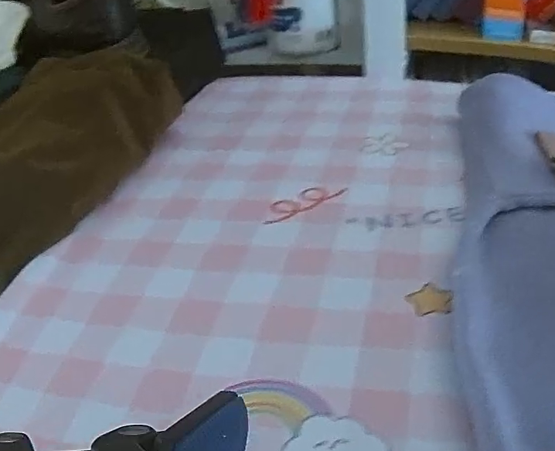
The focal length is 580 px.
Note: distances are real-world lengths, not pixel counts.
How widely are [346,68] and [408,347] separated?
459mm

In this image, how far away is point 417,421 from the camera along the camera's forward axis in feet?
0.76

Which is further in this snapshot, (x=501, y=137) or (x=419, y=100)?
(x=419, y=100)

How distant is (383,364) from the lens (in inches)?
10.31

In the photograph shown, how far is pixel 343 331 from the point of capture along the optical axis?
28.3cm

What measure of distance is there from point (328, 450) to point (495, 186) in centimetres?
21.1

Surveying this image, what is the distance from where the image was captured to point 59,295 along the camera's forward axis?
0.34m

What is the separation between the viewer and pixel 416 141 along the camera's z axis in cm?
44.9

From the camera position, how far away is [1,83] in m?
0.47

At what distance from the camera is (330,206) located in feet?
1.25

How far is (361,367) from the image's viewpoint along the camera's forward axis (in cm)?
26.2

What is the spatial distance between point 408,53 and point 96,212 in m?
0.37

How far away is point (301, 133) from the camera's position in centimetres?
48.1

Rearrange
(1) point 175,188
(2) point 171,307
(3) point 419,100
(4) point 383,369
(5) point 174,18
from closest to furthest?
(4) point 383,369 < (2) point 171,307 < (1) point 175,188 < (3) point 419,100 < (5) point 174,18

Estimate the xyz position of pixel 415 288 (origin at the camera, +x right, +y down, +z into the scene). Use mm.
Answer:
(74, 34, 303)

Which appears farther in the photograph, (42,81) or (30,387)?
(42,81)

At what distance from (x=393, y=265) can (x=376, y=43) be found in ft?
1.05

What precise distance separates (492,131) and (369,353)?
211 millimetres

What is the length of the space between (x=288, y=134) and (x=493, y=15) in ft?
0.83

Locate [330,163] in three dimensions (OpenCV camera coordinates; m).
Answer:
(0.039, -0.046, 0.431)

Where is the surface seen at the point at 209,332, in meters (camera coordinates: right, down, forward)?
(-0.036, 0.054, 0.295)

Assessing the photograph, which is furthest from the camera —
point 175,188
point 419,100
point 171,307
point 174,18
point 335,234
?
point 174,18

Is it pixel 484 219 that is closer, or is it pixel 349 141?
pixel 484 219
